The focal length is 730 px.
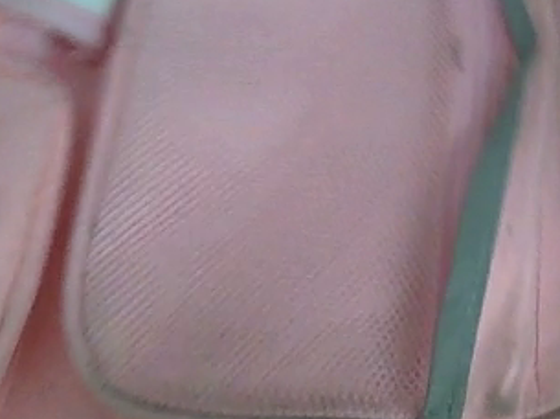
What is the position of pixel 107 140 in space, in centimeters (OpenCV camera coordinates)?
(-4.6, -1.8, 20.1)

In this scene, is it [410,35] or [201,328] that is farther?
[410,35]

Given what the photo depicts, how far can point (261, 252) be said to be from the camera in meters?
0.191

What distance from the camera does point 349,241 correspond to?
0.195m

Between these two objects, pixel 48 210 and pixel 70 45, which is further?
pixel 70 45

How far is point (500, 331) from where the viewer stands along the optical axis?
0.178 metres

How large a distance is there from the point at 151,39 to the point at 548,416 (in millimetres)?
150

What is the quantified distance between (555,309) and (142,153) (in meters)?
0.116

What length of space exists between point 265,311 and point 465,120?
0.273ft

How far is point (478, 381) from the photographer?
0.566 feet

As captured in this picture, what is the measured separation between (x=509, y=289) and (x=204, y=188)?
0.278 ft

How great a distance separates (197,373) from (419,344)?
2.21 inches

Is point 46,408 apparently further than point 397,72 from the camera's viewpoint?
No

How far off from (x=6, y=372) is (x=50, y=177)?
0.170 ft

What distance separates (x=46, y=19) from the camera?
0.737 feet

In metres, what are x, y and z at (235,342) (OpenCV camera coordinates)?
(-0.011, 0.033, 0.180)

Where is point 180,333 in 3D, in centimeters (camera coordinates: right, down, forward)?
(-2.4, 3.1, 18.0)

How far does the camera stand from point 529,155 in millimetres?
199

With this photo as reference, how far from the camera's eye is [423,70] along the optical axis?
0.719ft

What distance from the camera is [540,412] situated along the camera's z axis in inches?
6.60

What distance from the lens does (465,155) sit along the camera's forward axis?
20.7 centimetres
